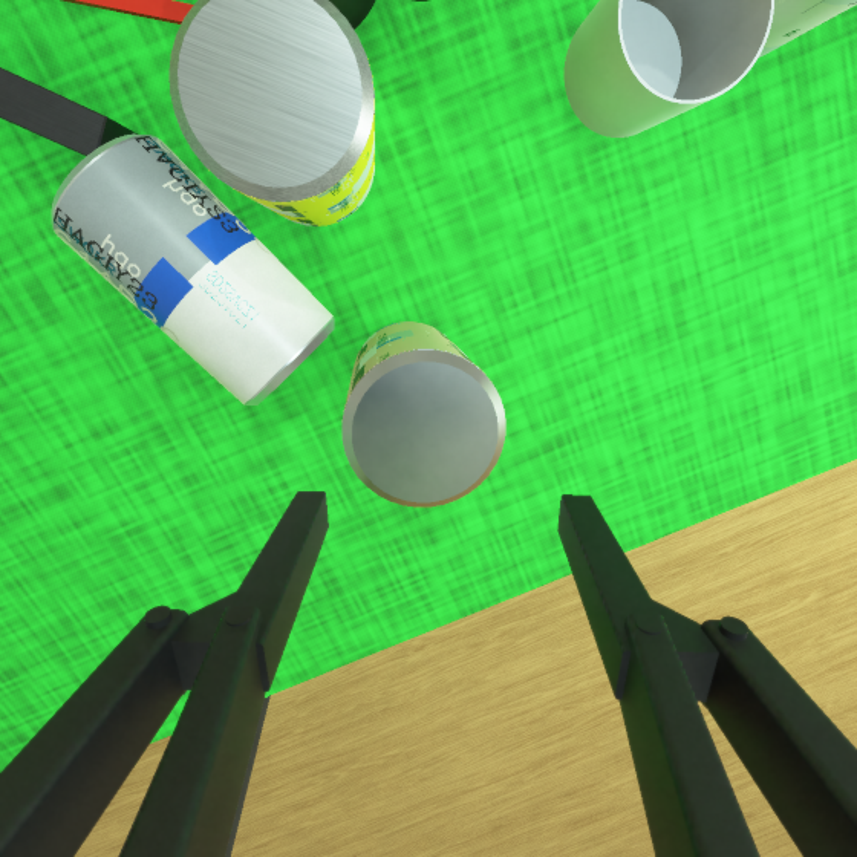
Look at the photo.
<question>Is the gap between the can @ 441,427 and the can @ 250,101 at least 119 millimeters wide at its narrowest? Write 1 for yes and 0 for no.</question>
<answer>0</answer>
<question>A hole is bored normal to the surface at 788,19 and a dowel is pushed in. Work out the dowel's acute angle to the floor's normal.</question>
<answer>Roughly 90°</answer>
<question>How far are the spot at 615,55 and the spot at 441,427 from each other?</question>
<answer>Roughly 178 millimeters</answer>
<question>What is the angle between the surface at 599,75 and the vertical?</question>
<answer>Roughly 1°</answer>
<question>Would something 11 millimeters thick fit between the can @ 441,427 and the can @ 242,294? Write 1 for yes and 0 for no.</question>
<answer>1</answer>
